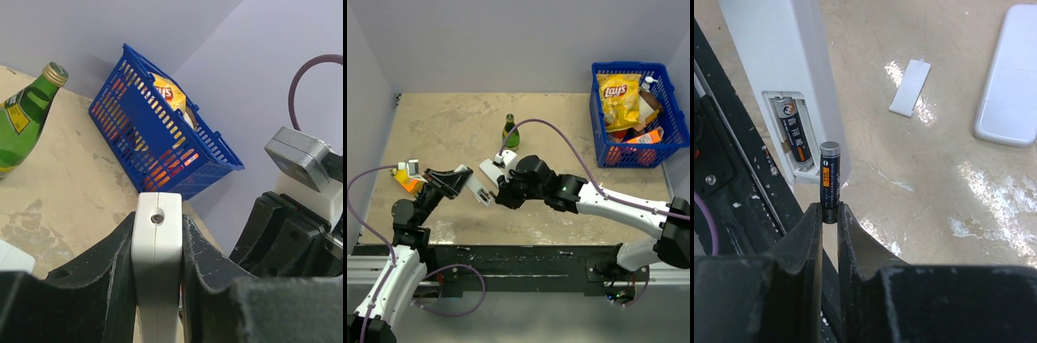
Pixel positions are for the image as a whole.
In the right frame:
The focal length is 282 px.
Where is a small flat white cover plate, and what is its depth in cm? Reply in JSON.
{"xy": [910, 87], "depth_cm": 30.9}
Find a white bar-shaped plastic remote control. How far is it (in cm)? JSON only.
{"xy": [786, 64], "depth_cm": 11.4}
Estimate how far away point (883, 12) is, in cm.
32.6
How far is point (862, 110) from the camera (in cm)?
32.6
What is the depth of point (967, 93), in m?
0.292
